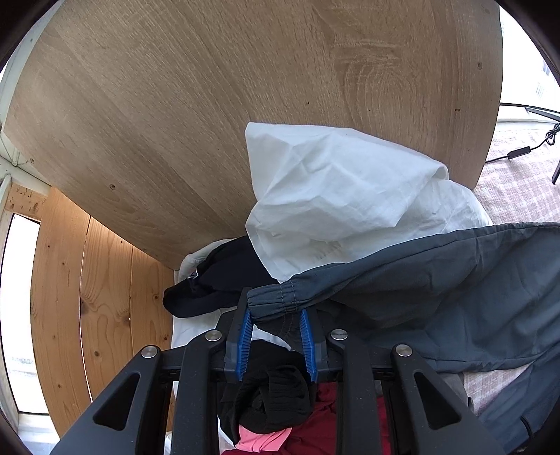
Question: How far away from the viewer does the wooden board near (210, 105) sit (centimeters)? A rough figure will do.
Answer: about 13 cm

